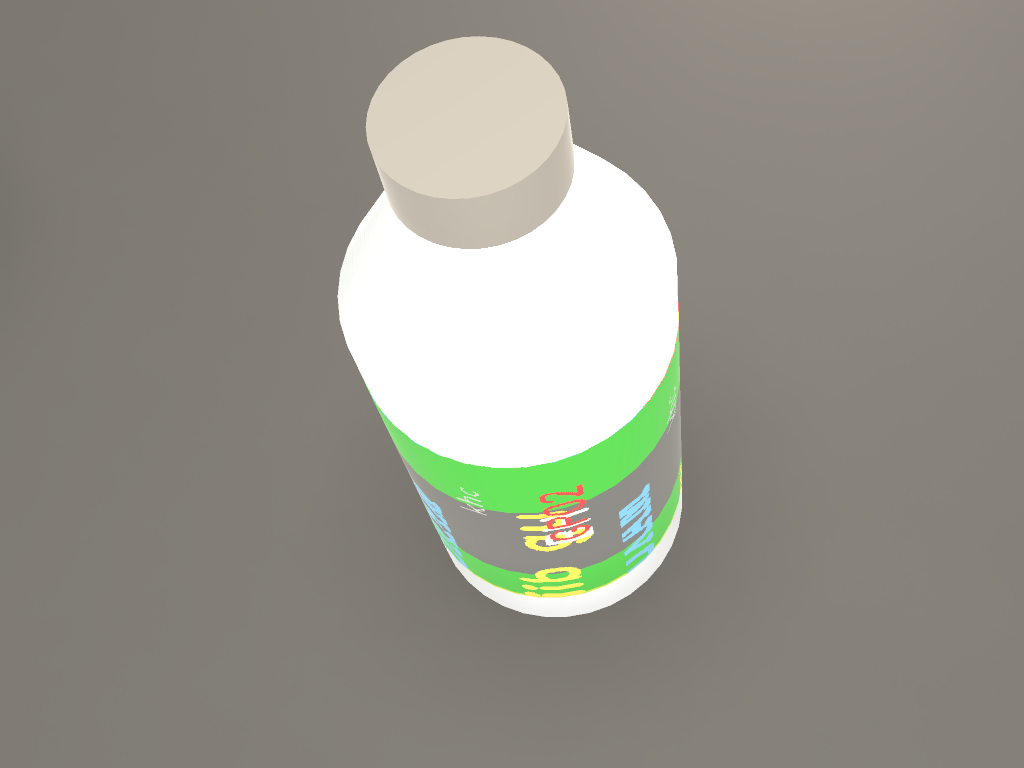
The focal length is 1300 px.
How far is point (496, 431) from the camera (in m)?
0.217
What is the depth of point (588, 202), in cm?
20.7
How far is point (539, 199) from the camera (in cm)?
19.1
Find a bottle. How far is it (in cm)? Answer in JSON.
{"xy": [518, 330], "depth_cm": 20.6}
